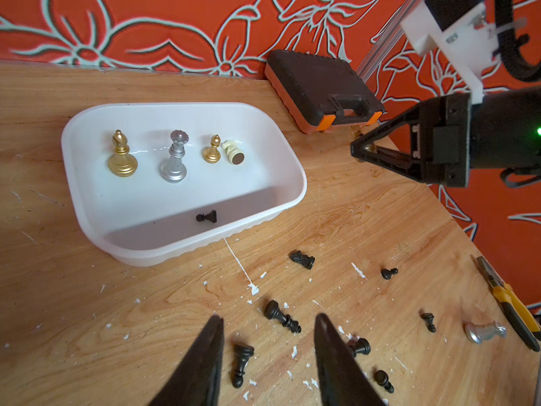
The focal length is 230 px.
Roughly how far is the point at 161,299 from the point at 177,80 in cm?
33.1

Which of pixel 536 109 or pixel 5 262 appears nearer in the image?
pixel 536 109

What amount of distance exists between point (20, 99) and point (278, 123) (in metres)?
0.364

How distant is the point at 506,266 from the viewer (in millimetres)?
565

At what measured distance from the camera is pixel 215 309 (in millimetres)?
243

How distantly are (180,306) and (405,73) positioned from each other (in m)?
0.757

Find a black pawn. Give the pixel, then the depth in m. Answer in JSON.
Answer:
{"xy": [207, 217], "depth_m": 0.278}

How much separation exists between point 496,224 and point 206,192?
68.8cm

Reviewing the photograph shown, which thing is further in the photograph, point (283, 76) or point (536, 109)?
point (283, 76)

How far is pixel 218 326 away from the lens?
8.7cm

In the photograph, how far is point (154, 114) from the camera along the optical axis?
0.261 meters

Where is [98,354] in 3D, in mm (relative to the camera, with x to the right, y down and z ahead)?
(-143, 117, 190)

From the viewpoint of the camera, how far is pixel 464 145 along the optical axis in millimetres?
169

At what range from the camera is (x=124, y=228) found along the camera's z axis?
0.788 feet

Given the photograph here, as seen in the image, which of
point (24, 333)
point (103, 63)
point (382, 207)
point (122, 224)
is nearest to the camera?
point (24, 333)

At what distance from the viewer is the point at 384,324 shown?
32.4cm

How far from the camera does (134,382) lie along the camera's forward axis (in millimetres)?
191

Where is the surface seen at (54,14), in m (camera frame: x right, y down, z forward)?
(-0.278, -0.226, 0.282)
